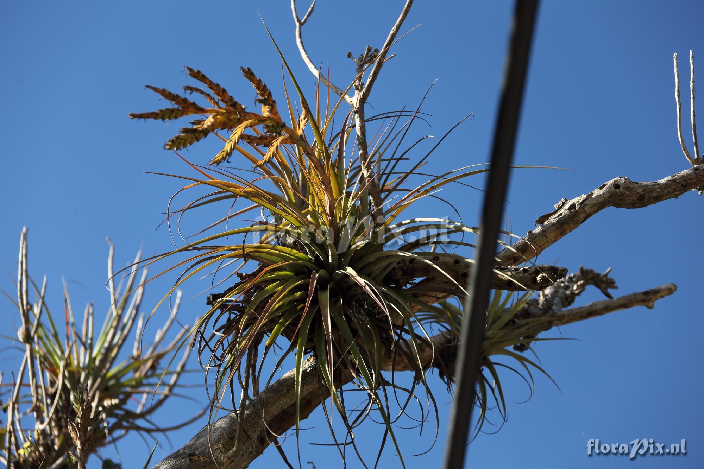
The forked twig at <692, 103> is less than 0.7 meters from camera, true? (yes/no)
no

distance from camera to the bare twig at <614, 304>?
1.42 meters

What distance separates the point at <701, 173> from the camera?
1.35 meters

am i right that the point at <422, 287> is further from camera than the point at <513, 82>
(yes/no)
yes

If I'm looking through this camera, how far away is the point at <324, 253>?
1.15 meters

